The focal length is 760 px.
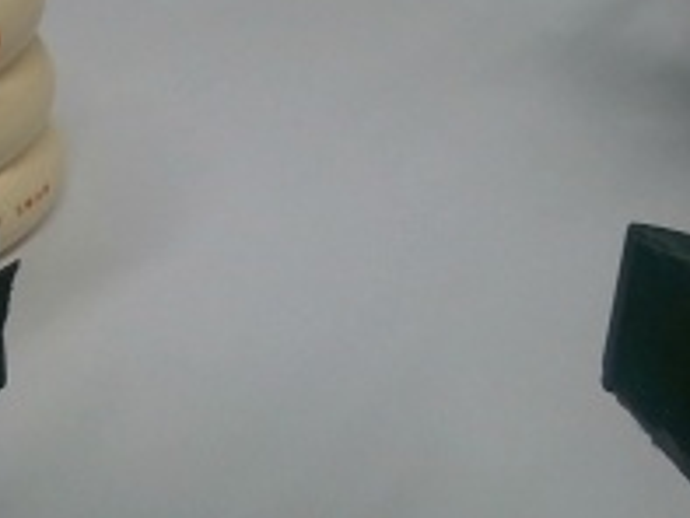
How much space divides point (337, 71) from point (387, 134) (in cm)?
5.9

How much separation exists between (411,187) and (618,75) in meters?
0.166

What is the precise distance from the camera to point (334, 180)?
317 mm

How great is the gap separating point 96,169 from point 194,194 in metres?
0.043

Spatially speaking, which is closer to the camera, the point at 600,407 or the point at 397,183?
the point at 600,407

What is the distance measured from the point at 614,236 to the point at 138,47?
242 millimetres

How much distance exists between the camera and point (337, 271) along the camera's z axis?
0.277 metres

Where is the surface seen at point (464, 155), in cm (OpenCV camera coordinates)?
(5.1, -4.6, 34.5)

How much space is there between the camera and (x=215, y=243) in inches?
10.96

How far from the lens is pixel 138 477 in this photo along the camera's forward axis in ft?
0.671

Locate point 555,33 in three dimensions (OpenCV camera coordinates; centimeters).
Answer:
(11.9, -13.1, 45.1)

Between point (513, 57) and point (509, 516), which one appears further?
point (513, 57)

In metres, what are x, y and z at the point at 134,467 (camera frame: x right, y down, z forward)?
(-0.058, 0.057, 0.207)

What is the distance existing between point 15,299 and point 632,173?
26.3cm

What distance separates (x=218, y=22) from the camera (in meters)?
0.409

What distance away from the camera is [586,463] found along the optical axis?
9.20 inches

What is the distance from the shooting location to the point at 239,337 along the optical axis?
24.7cm

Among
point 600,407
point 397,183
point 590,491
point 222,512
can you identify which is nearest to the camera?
point 222,512

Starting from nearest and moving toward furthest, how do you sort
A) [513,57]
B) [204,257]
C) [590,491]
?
[590,491], [204,257], [513,57]

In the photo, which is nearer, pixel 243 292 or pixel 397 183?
pixel 243 292

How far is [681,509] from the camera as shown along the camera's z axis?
228mm

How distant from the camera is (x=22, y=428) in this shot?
0.209 m

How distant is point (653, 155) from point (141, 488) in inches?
10.82
